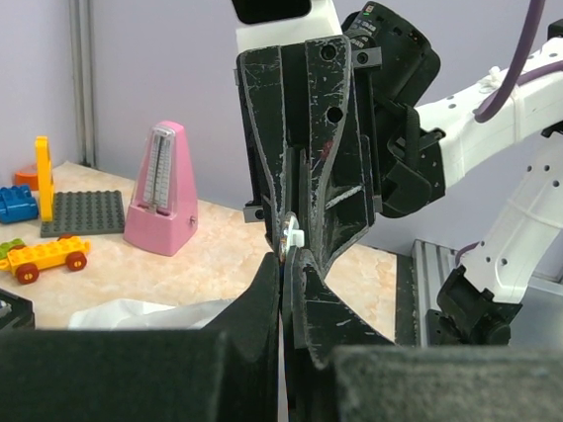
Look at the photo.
Q1. how far away is pixel <200, 254> from the camera in this shot
Use a full sentence.
A1. The scene depth at pixel <200, 254> is 71.7 centimetres.

Q2. When you look at this picture and think about how far things are from the camera, which would you say is nearer, pixel <351, 132> or pixel <95, 159>? Use a full sentence.
A2. Checking pixel <351, 132> against pixel <95, 159>, the one with less depth is pixel <351, 132>.

Q3. Relative to pixel <237, 65>, how far back does pixel <118, 200> sit? Use a full sentence.
A3. Depth-wise, pixel <118, 200> exceeds pixel <237, 65> by 57.7 centimetres.

Q4. How far is pixel <508, 303> from me, looking through this camera? Use a full sentence.
A4. Along the camera's viewing axis, pixel <508, 303> is 49.0 centimetres out.

Q5. Give me the depth of pixel <121, 285>. Use a full sentence.
A5. The z-distance from the camera to pixel <121, 285> is 62.5 centimetres.

